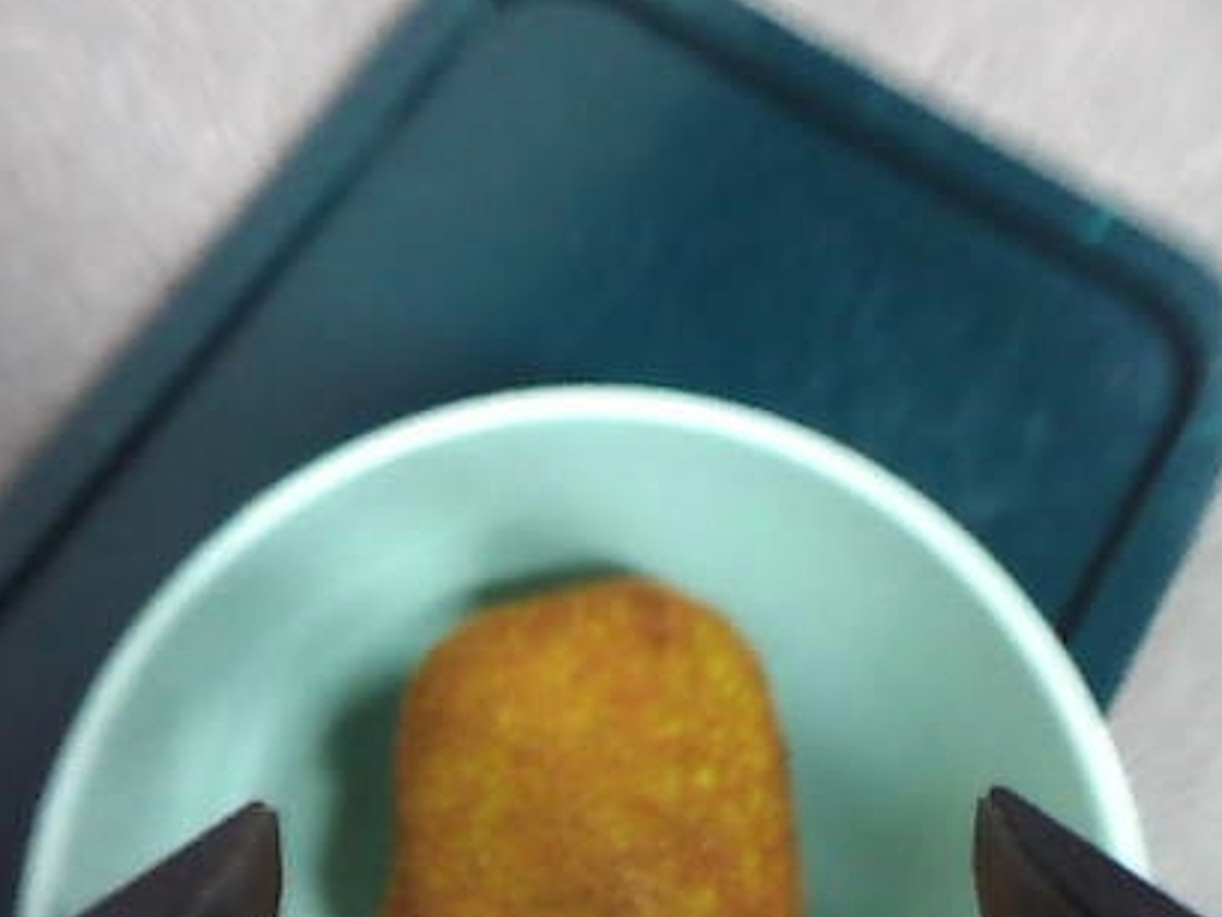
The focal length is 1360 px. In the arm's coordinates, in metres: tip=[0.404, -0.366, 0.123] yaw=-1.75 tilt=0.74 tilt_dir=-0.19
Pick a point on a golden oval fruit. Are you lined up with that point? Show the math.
Golden oval fruit: at (597, 858)
Going straight down, the gripper lands at: (640, 885)
Gap right in the picture ≈ -0.005 m
Gap up in the picture ≈ 0.003 m
Picture right, in the arm's axes = (cos(yaw), sin(yaw)) = (cos(-1.75), sin(-1.75)) = (-0.178, -0.984)
Picture up, in the arm's axes = (-sin(yaw), cos(yaw)) = (0.984, -0.178)
Move = gap right × picture right + gap up × picture up = -0.005 × (-0.178, -0.984) + 0.003 × (0.984, -0.178) = (0.004, 0.004) m
New position = tip + move = (0.404, -0.366) + (0.004, 0.004) = (0.408, -0.362) m
Length of the move = √(0.004² + 0.004²) = 0.006 m
Lined up (within 0.02 m)? 0.006 < 0.02, so yes
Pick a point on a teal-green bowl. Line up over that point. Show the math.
Teal-green bowl: at (235, 642)
Going straight down, the gripper lands at: (640, 885)
Gap right in the picture ≈ -0.050 m
Gap up in the picture ≈ 0.030 m
Picture right, in the arm's axes = (cos(yaw), sin(yaw)) = (cos(-1.75), sin(-1.75)) = (-0.178, -0.984)
Picture up, in the arm's axes = (-sin(yaw), cos(yaw)) = (0.984, -0.178)
Move = gap right × picture right + gap up × picture up = -0.050 × (-0.178, -0.984) + 0.030 × (0.984, -0.178) = (0.038, 0.044) m
New position = tip + move = (0.404, -0.366) + (0.038, 0.044) = (0.442, -0.322) m
Length of the move = √(0.038² + 0.044²) = 0.058 m
Already lined up (within 0.02 m)? 0.058 ≥ 0.02, so no
